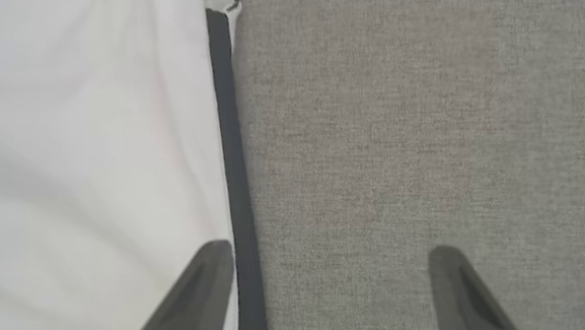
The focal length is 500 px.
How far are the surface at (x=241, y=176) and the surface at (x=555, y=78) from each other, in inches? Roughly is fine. 5 in.
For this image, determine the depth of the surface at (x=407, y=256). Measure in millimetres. 194 mm.
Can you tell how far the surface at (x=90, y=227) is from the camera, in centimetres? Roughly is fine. 21 cm.
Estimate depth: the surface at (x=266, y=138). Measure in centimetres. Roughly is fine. 22 cm.
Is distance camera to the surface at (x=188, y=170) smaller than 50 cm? Yes.
